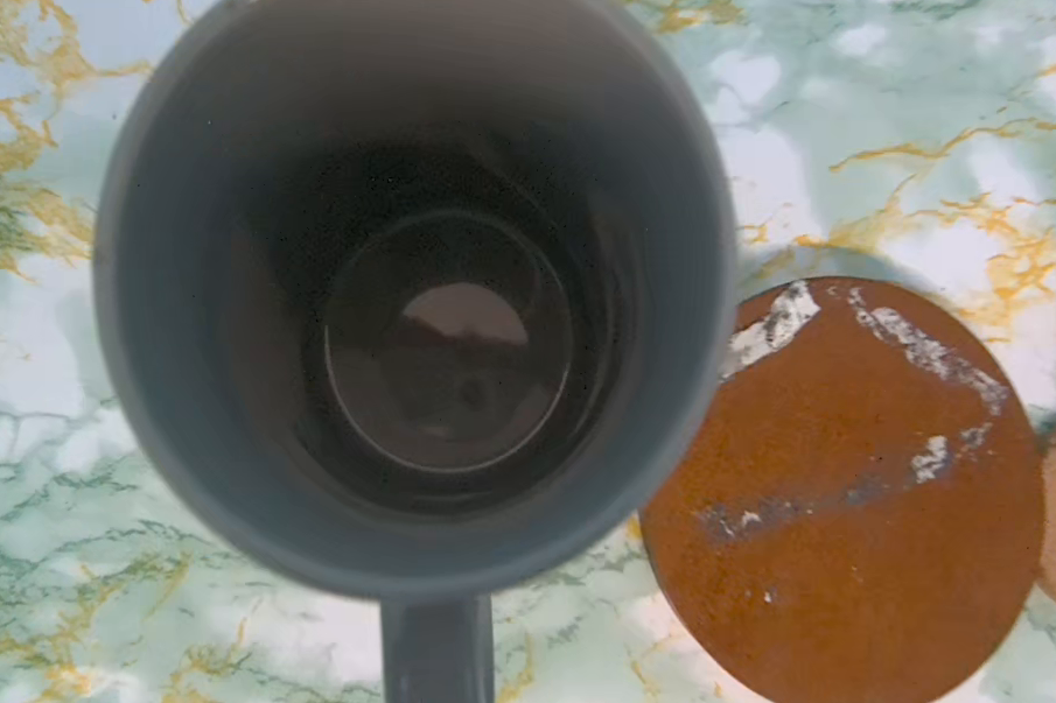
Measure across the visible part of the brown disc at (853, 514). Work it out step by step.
Actual size ≈ 10.9 cm
Edge pixels: (766, 697), (949, 314)
Size in the image = sqrt((949 - 766)^2 + (697 - 314)^2) = 424 px
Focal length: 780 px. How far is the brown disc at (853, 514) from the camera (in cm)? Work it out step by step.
Depth = focal length * actual size / size in the image = 780 * 10.9 / 424 = 20.1 cm
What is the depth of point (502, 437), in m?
0.208
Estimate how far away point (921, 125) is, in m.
0.236
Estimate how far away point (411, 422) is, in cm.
20.8
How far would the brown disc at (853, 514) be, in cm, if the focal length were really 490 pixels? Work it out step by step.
Depth = focal length * actual size / size in the image = 490 * 10.9 / 424 = 12.6 cm
